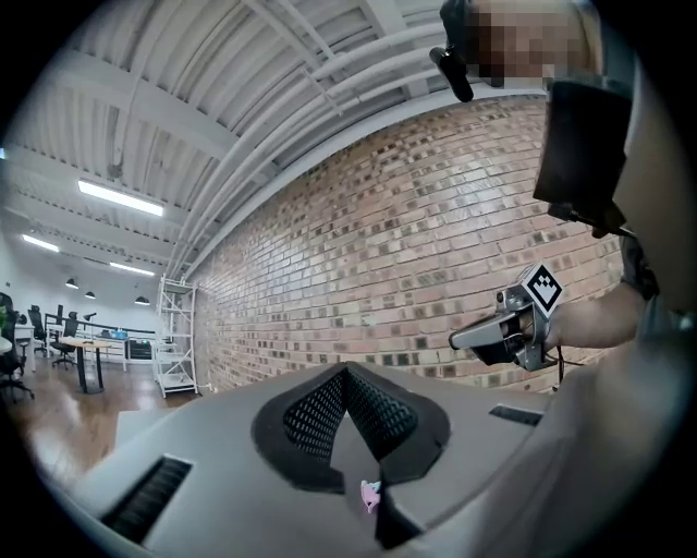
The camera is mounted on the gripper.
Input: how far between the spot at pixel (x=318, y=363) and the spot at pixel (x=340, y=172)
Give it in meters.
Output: 1.190 m or so.
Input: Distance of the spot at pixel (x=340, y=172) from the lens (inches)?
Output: Looks like 39.7 in.
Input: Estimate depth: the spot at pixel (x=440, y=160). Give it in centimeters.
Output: It's 67.7 cm away.
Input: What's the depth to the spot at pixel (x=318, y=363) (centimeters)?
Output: Looks like 80.2 cm.
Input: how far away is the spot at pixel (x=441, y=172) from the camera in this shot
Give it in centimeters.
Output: It's roughly 66.7 cm from the lens.
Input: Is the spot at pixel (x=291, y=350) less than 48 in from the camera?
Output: Yes.
